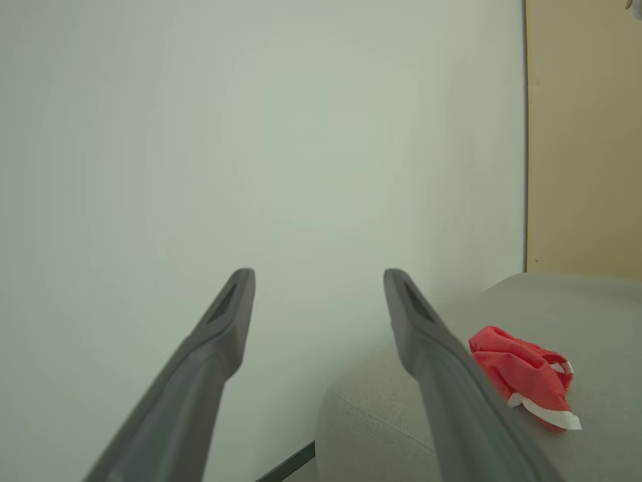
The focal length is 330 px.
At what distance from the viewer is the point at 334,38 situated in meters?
0.86

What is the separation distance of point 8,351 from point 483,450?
2.352 feet

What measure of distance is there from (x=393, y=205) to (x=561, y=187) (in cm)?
95.5

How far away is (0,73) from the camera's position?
1.608ft

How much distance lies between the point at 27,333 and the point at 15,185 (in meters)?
0.24

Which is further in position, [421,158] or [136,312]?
[421,158]

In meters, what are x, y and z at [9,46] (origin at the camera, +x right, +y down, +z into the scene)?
(-0.486, -0.304, 0.494)

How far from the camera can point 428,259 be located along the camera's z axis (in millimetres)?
1183

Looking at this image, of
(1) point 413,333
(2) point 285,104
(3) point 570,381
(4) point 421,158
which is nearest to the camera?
(1) point 413,333

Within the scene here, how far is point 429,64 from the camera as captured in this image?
1.12 metres

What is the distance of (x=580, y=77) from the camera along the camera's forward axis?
4.391ft

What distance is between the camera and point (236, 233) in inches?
29.06

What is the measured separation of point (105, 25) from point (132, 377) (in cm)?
64.6

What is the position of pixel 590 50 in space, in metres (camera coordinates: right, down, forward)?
(1.112, -0.788, 1.300)

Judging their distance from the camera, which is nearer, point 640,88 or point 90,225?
point 90,225

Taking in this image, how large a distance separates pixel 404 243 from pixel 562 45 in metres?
1.17

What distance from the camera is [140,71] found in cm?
61.0

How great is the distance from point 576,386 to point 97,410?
2.830ft

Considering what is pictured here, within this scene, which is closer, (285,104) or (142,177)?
(142,177)

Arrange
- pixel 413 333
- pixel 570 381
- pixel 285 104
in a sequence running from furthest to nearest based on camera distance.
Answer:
pixel 285 104, pixel 570 381, pixel 413 333

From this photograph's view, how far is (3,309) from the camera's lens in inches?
19.71

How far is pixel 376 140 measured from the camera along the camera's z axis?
97.9cm

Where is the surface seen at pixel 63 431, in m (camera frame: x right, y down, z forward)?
(-0.459, 0.339, 0.548)
